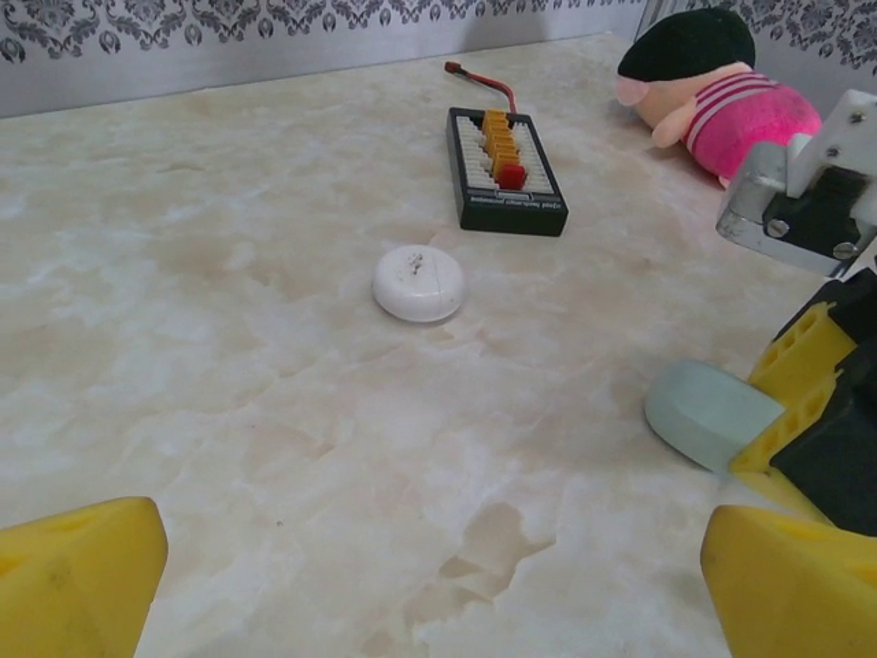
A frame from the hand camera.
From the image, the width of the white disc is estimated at 0.048 m.
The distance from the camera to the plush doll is 0.421 m.
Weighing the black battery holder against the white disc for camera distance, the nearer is the white disc.
